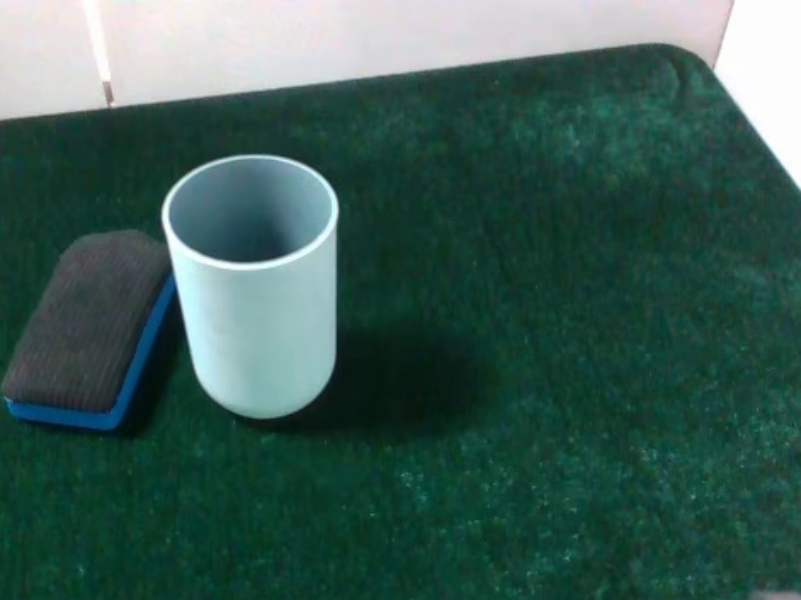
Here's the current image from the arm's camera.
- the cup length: 11.6 cm.
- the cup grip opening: 6.7 cm.
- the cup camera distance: 46.8 cm.
